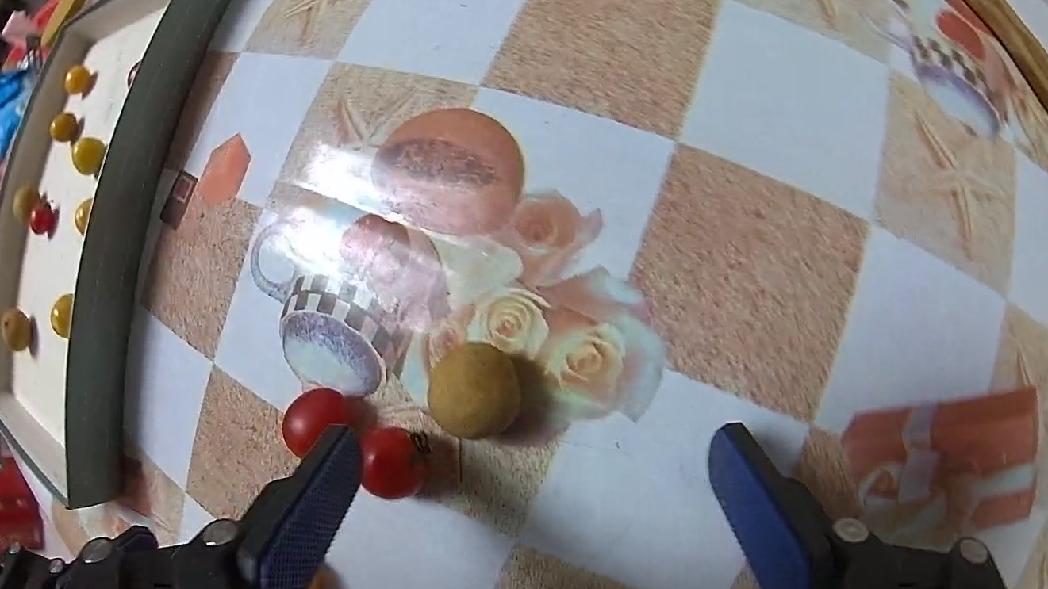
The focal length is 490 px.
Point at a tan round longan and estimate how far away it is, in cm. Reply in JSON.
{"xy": [474, 391], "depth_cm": 12.1}
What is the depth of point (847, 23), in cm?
13.0
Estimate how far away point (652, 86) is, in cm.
14.1
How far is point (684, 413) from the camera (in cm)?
12.9
